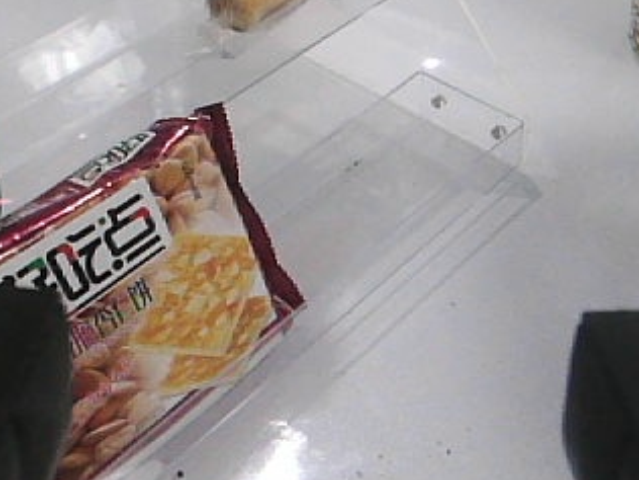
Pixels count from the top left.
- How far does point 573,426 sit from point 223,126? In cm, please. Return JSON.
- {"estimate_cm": 34.0}
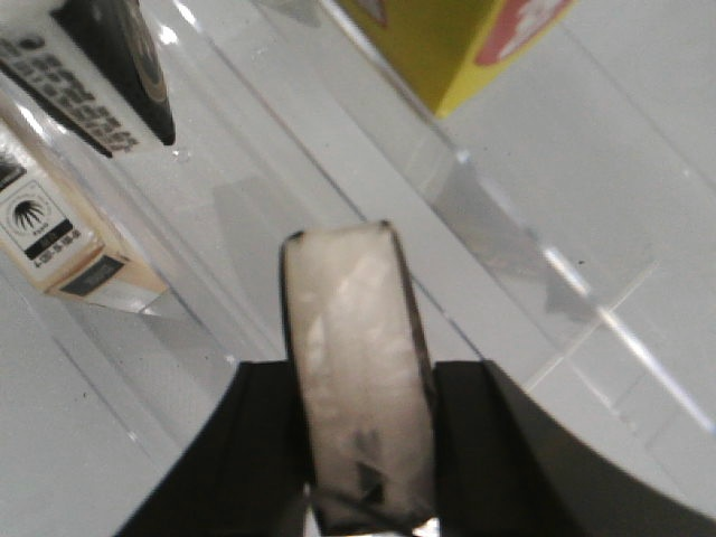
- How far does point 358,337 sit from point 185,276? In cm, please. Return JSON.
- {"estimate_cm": 16.8}
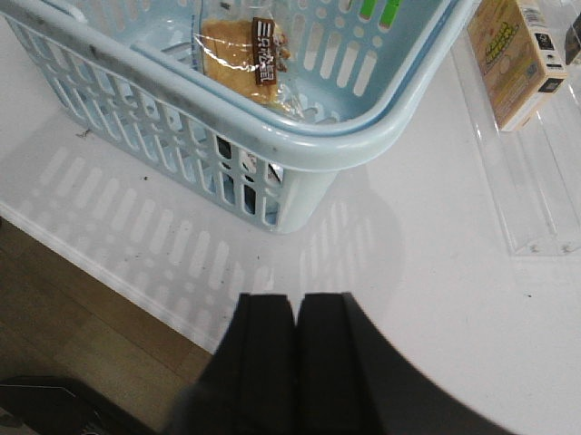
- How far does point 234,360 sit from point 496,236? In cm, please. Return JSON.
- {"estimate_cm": 39.7}
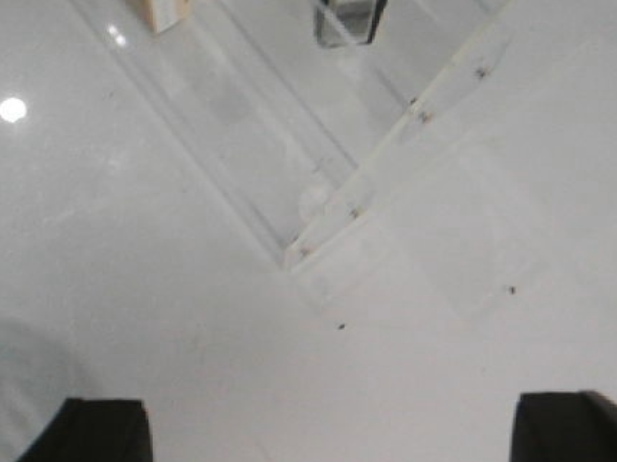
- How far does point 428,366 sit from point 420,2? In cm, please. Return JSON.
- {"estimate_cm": 20.7}
